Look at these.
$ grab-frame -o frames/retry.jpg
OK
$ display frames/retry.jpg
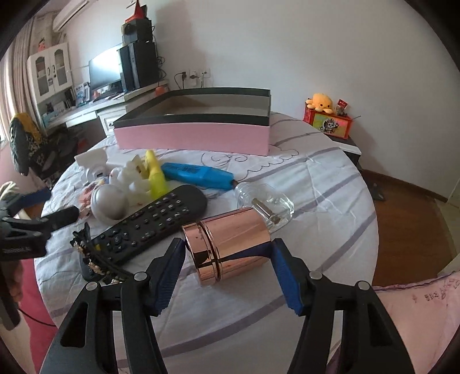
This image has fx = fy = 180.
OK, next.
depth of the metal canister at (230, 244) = 9.9 centimeters.
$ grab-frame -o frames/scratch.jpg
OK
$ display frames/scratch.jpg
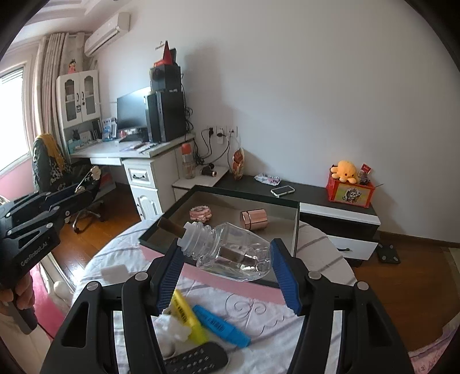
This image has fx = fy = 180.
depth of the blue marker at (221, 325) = 19.9 centimeters.
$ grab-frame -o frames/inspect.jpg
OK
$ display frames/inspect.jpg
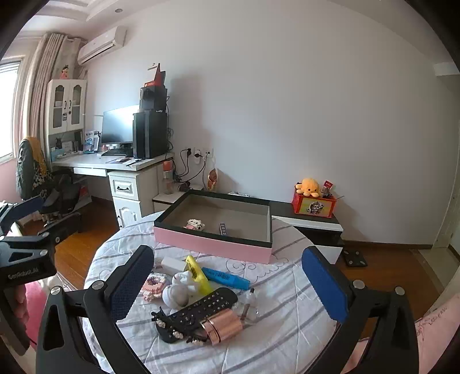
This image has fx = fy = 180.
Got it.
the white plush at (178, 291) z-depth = 24.5 centimeters.
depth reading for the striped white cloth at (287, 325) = 21.8 centimeters.
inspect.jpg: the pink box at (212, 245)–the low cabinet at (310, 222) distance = 102.1 centimeters.
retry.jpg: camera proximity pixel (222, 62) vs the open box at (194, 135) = The open box at (194, 135).
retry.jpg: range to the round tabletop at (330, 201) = 17.0 centimeters.
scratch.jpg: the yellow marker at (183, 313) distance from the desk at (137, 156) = 101.3 centimeters.
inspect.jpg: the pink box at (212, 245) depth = 37.4 centimeters.
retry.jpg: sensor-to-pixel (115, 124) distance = 26.0 centimeters.
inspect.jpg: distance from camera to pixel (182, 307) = 24.0 centimeters.
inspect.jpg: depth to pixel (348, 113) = 108.5 centimeters.
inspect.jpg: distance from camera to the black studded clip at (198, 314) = 23.2 centimeters.
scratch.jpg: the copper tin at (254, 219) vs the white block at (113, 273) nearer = The white block.
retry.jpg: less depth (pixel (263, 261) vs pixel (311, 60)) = Pixel (263, 261).
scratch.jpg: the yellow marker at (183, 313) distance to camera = 21.1 centimeters.
